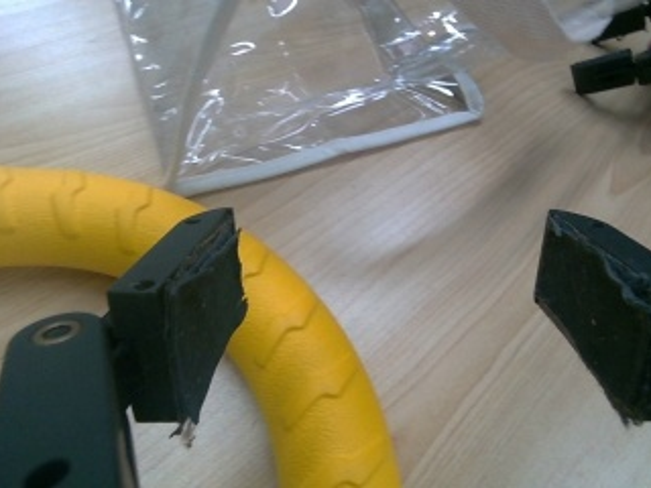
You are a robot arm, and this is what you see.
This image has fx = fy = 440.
* **distance from point column 361, row 419 to the bag seen at column 306, row 92 (meters):** 0.210
* **lens-to-bag seen at column 306, row 92 distance (meters):** 0.285
* **point column 306, row 362 depth (meters):** 0.153
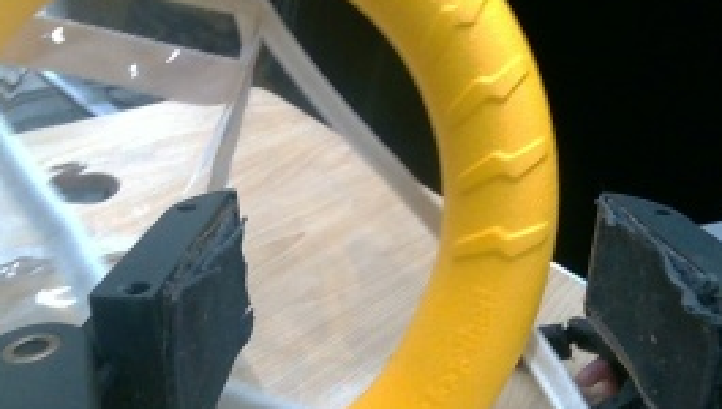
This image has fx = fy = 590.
* **distance from point column 232, row 69 to point column 268, row 189 (meters):** 0.211
* **lens-to-point column 701, row 66 distance (meters):** 0.935
* **point column 464, row 17 depth (meters):** 0.161
